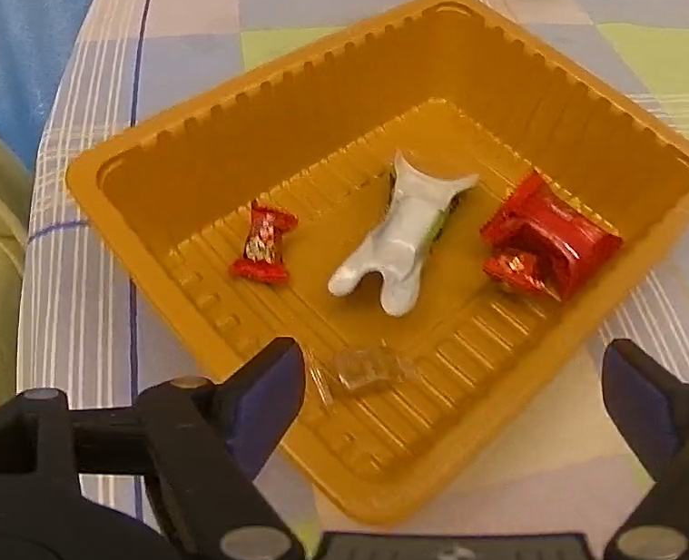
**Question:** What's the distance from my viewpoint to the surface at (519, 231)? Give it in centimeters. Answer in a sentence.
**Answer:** From the viewpoint of this photo, the surface at (519, 231) is 34 centimeters away.

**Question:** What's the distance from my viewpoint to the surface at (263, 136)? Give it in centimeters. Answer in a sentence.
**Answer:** From the viewpoint of this photo, the surface at (263, 136) is 36 centimeters away.

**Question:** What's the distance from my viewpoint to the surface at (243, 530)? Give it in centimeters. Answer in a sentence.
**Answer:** From the viewpoint of this photo, the surface at (243, 530) is 7 centimeters away.

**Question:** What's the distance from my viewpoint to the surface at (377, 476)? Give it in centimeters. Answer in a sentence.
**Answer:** From the viewpoint of this photo, the surface at (377, 476) is 28 centimeters away.

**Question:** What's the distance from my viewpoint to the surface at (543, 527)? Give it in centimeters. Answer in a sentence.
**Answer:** From the viewpoint of this photo, the surface at (543, 527) is 28 centimeters away.

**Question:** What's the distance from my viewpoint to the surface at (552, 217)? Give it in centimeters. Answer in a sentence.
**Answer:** From the viewpoint of this photo, the surface at (552, 217) is 33 centimeters away.

